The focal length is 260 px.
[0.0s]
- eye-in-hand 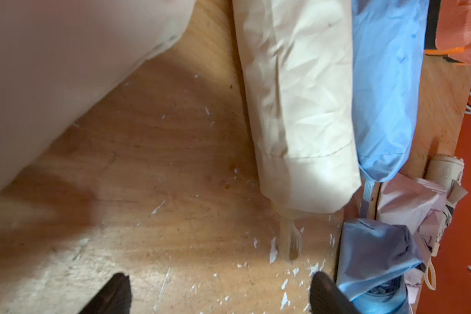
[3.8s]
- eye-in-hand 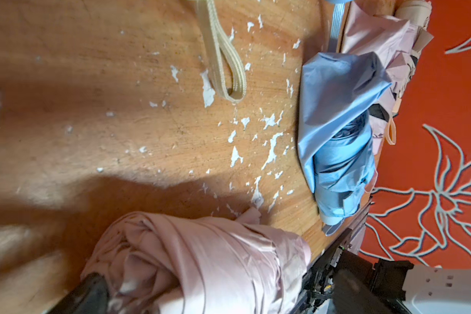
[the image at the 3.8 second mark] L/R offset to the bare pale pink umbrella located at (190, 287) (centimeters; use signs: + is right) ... -1.2
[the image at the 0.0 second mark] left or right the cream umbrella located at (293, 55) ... right
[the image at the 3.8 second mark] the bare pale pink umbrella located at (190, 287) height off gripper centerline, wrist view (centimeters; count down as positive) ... 0.6
